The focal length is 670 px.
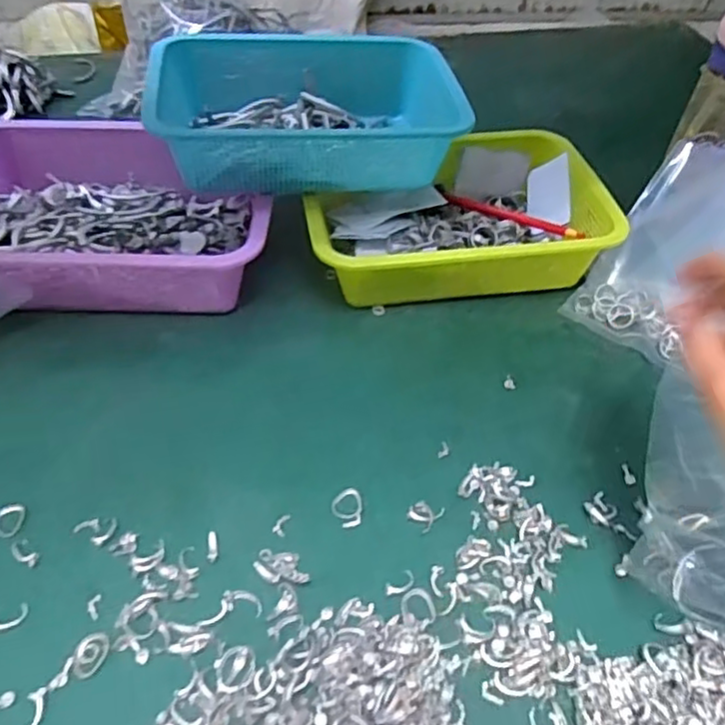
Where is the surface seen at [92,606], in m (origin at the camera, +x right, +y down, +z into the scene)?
(-0.159, 0.144, 0.393)

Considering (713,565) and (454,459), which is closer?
(713,565)

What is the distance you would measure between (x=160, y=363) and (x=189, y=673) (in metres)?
0.26

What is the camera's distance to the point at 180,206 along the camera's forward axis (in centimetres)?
65.6

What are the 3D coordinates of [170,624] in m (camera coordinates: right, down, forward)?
(-0.111, 0.152, 0.385)

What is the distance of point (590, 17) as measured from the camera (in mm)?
1942

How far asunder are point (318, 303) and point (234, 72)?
240 mm

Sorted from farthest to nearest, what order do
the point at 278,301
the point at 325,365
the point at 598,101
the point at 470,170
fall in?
the point at 598,101 > the point at 470,170 > the point at 278,301 > the point at 325,365

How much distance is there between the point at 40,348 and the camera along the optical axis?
550 millimetres

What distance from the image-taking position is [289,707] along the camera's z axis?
1.159ft

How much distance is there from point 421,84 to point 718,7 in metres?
1.93

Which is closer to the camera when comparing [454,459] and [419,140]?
[454,459]

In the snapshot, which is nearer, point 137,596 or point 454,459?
point 137,596

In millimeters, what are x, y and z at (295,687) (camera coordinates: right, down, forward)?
(-37, 176, 360)

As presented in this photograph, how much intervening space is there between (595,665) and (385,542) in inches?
5.47

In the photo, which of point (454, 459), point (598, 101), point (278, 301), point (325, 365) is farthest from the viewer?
point (598, 101)

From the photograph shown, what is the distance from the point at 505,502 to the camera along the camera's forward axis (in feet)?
1.47

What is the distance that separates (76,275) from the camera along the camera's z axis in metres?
0.55

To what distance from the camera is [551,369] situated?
0.54m

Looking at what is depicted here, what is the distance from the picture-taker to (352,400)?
512 mm

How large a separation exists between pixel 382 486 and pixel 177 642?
16.1 cm

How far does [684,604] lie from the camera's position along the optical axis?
399 millimetres

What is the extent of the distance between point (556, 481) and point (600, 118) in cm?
60.8
